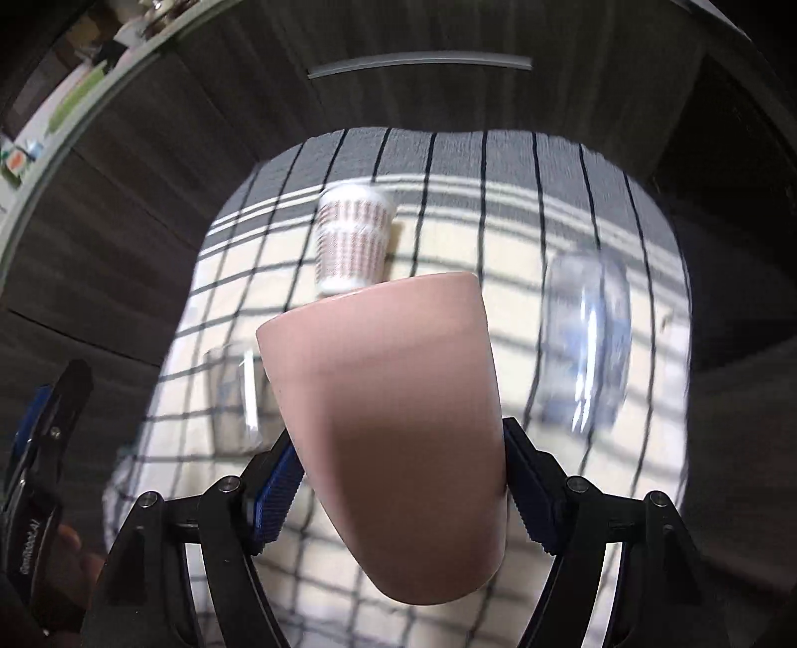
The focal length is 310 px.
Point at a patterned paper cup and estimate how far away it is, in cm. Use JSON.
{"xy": [355, 215], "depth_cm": 23.0}
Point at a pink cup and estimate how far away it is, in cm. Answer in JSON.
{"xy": [383, 374], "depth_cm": 6.9}
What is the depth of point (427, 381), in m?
0.071
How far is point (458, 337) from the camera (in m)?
0.075
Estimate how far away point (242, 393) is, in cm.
21.3
